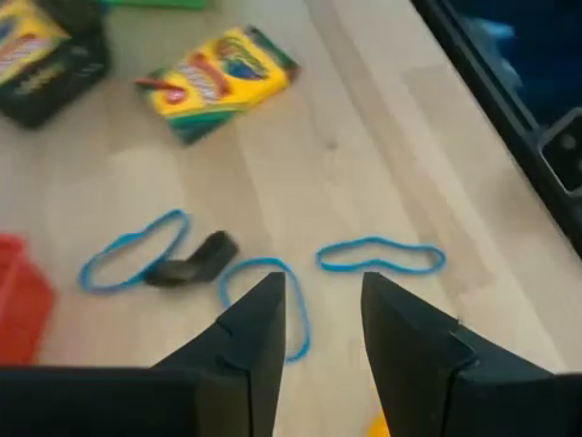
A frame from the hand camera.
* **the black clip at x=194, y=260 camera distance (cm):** 23.4
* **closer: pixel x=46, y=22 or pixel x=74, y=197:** pixel x=74, y=197
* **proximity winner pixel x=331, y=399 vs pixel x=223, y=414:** pixel x=223, y=414
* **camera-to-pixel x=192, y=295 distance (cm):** 24.3
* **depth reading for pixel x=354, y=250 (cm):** 25.5
